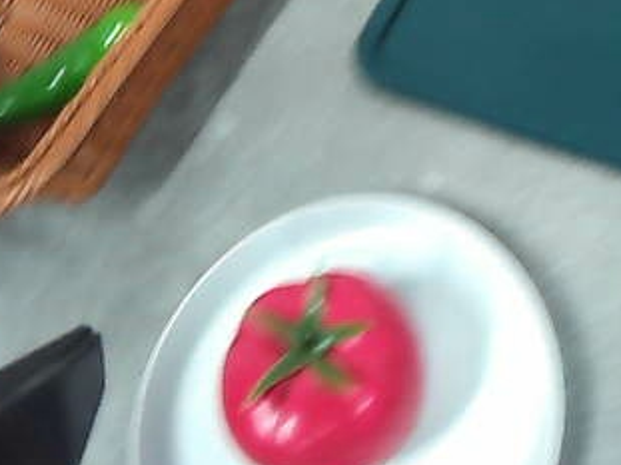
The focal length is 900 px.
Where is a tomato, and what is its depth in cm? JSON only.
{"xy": [322, 370], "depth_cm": 32.6}
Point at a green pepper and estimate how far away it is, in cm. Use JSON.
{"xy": [42, 90], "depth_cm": 47.6}
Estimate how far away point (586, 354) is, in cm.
36.5
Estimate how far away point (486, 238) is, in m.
0.382
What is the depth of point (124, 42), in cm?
43.4
